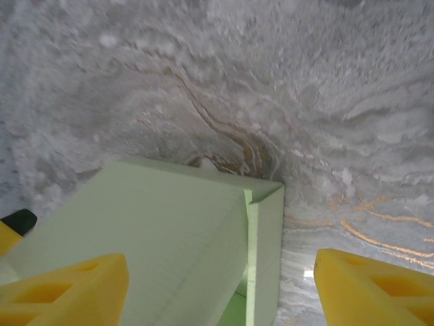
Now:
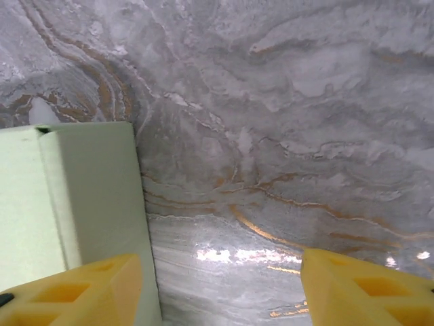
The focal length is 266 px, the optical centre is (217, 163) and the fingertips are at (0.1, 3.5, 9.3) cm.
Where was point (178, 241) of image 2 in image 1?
[305, 247]
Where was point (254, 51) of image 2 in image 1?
[346, 119]
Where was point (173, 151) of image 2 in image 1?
[296, 185]
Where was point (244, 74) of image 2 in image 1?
[341, 133]
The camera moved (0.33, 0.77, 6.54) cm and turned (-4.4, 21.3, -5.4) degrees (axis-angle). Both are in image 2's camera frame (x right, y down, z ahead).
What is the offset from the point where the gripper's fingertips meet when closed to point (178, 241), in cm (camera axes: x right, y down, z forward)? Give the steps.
Same point in image 1: (305, 247)
Lens distortion: small
With the camera's turn undone = (305, 247) rotated by (4.4, -21.3, 5.4) degrees = (196, 225)
Disparity in x = 196 − 178 = 18 px
Pixels from centre = 196 − 217 = -21 px
Depth = (focal length × move right − pixels from centre × move ahead) ÷ disparity = (266 × 0.33 − (-21) × 6.54) ÷ 18 = (87.78 − (-137.34)) ÷ 18 = 225.12 ÷ 18 = 12.5 cm
Right of the camera = (x − centre x) × depth ÷ focal length = (178 − 217) × 12.5 ÷ 266 = -1.8 cm
Down from the camera = (y − centre y) × depth ÷ focal length = (241 − 163) × 12.5 ÷ 266 = 3.7 cm
From the fingertips = (right, down, depth) − fingertips = (-1.8, 3.7, 12.5) − (0.1, 3.5, 9.3) = (-1.9, 0.2, 3.2) cm
Between the fingers? no
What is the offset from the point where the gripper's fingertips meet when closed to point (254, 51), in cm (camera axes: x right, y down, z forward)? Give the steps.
Same point in image 1: (346, 119)
Lens distortion: small
With the camera's turn undone = (346, 119) rotated by (4.4, -21.3, 5.4) degrees = (243, 110)
Disparity in y = 110 − 51 = 59 px
Pixels from centre = 110 − 163 = -53 px
Depth = (focal length × move down − pixels from centre × move ahead) ÷ disparity = (266 × 0.77 − (-53) × 6.54) ÷ 59 = (204.82 − (-346.62)) ÷ 59 = 551.44 ÷ 59 = 9.3 cm
Right of the camera = (x − centre x) × depth ÷ focal length = (254 − 217) × 9.3 ÷ 266 = 1.3 cm
Down from the camera = (y − centre y) × depth ÷ focal length = (51 − 163) × 9.3 ÷ 266 = -3.9 cm
From the fingertips = (right, down, depth) − fingertips = (1.3, -3.9, 9.3) − (0.1, 3.5, 9.3) = (1.2, -7.4, 0.0) cm
Between the fingers? no
